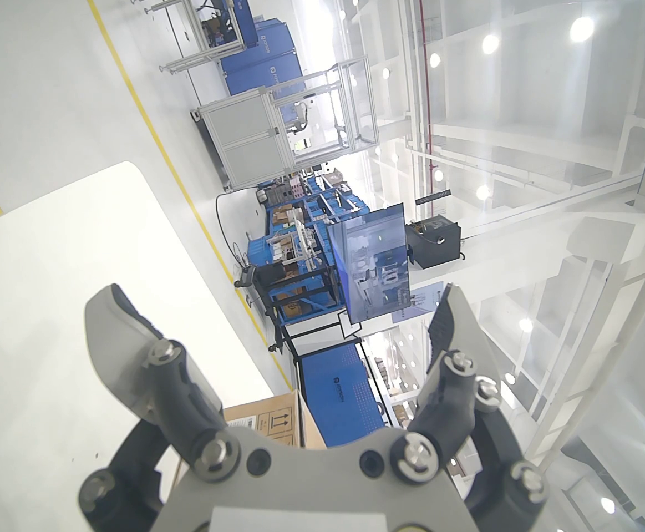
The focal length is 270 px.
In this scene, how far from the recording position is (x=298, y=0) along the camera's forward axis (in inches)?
163.04

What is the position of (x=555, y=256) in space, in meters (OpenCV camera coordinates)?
(3.800, -0.158, 4.223)

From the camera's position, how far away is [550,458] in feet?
13.591

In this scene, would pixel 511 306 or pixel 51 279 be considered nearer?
pixel 51 279

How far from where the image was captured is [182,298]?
1.449 feet

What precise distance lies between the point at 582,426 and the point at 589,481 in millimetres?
803

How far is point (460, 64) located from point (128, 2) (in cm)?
473.2

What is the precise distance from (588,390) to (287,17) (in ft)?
25.066

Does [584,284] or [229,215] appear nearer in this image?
[229,215]

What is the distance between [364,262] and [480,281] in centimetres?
242.1

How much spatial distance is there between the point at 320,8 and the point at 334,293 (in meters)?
4.730

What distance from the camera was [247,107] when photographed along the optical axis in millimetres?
2978

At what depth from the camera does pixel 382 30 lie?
467.9 centimetres

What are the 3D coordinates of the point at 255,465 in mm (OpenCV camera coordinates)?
(-16, 46, 58)

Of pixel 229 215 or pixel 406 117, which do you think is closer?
pixel 229 215

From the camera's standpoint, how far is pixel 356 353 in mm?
4064

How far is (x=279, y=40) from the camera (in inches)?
155.22

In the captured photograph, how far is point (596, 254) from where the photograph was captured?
3867 mm

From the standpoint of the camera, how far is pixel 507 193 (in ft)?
14.745

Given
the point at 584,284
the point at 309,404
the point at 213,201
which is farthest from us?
the point at 584,284

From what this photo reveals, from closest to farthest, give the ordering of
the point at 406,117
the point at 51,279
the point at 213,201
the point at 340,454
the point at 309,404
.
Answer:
the point at 340,454 < the point at 51,279 < the point at 213,201 < the point at 309,404 < the point at 406,117

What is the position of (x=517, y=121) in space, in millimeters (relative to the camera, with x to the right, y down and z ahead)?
(3139, -2329, 4206)

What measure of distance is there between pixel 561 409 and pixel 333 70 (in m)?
5.934
